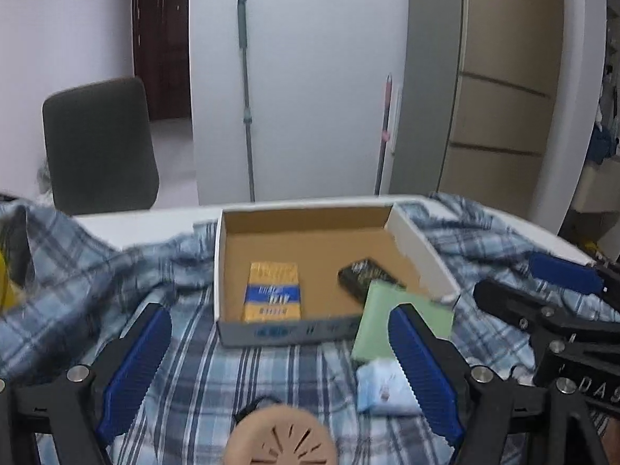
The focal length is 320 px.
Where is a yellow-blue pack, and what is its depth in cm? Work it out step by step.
Location: (273, 296)
Edges: (245, 292), (300, 292)
Apparent size = 300 - 245 = 55 px
Actual size ≈ 5.5 cm
Distance = focal length · actual size / apparent size = 320 · 5.5 / 55 = 32.0 cm
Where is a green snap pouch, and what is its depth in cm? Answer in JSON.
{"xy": [378, 316], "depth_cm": 25.8}
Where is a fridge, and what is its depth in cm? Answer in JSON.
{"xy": [491, 48], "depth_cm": 79.0}
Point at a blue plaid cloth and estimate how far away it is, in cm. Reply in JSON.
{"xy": [186, 369], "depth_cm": 25.5}
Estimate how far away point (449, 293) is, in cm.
30.0
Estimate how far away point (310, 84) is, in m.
1.321
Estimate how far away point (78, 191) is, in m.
0.944
